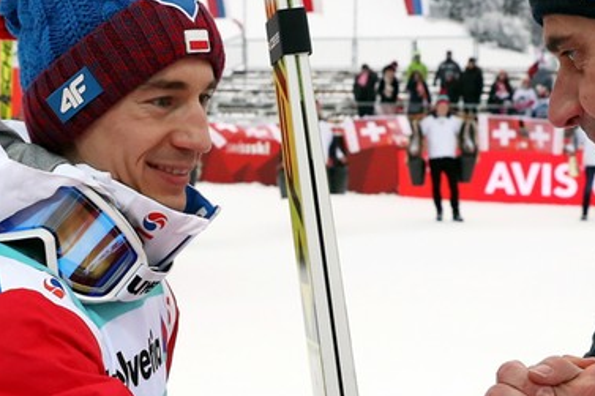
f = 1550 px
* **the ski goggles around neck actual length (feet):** 0.6
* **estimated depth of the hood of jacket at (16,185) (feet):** 5.4
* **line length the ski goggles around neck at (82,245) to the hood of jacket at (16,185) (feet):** 0.3
